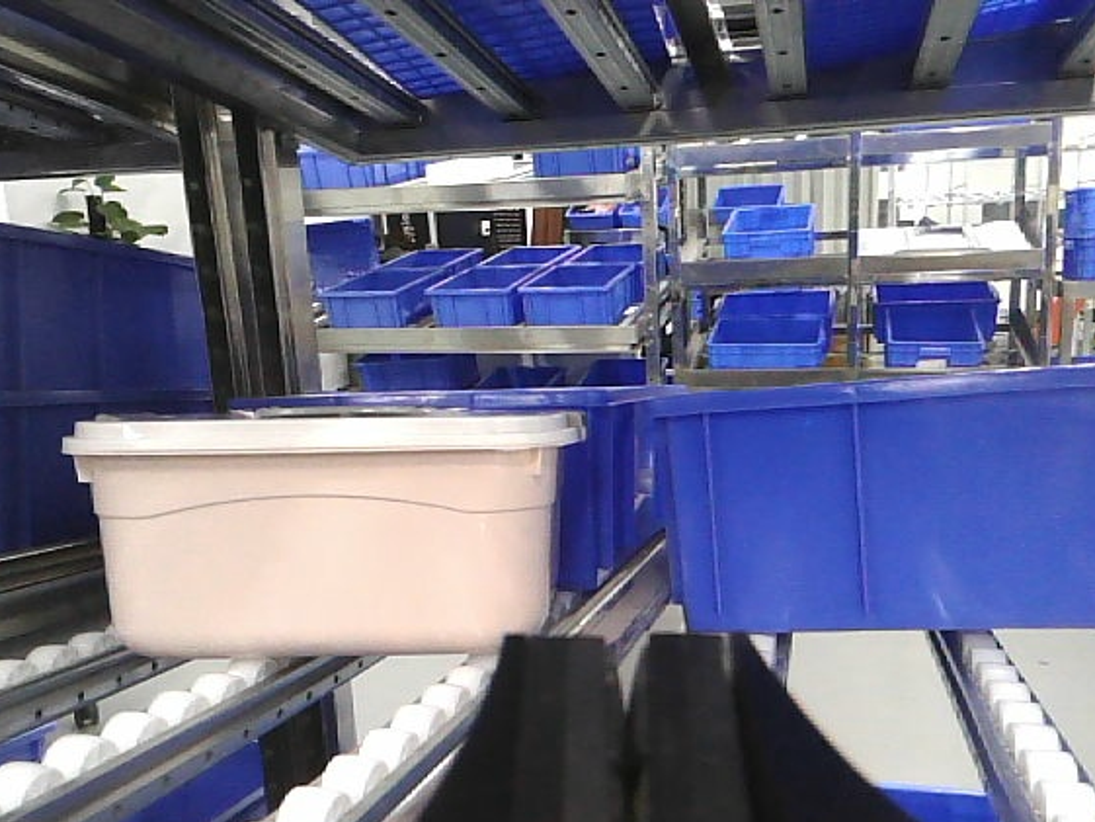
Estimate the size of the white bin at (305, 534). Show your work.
True size ≈ 27.3 cm
Edge pixels: (102, 539), (553, 529)
Size in the image = √((553 − 102)² + (539 − 529)²) = 451 px
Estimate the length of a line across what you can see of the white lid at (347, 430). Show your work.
True size ≈ 30.2 cm
Edge pixels: (71, 435), (582, 427)
Size in the image = √((582 − 71)² + (435 − 427)²) = 511 px
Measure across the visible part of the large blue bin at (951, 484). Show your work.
True size ≈ 16.4 cm
Edge pixels: (948, 378), (956, 627)
Size in the image = √((956 − 948)² + (627 − 378)²) = 249 px
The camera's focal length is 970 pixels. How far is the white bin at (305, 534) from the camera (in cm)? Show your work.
Distance from the camera = focal length × true size ÷ size in the image = 970 × 27.3 ÷ 451 = 58.7 cm
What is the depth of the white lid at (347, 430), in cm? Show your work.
Distance from the camera = focal length × true size ÷ size in the image = 970 × 30.2 ÷ 511 = 57.3 cm
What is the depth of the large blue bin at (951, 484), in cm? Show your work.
Distance from the camera = focal length × true size ÷ size in the image = 970 × 16.4 ÷ 249 = 63.9 cm
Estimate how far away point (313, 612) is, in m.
0.590
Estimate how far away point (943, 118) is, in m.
0.956
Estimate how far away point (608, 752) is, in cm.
9.3
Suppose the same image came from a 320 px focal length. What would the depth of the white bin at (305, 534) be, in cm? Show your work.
Distance from the camera = focal length × true size ÷ size in the image = 320 × 27.3 ÷ 451 = 19.4 cm
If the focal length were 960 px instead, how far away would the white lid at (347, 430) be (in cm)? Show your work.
Distance from the camera = focal length × true size ÷ size in the image = 960 × 30.2 ÷ 511 = 56.7 cm
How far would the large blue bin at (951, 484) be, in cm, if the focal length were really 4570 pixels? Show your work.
Distance from the camera = focal length × true size ÷ size in the image = 4570 × 16.4 ÷ 249 = 301.0 cm
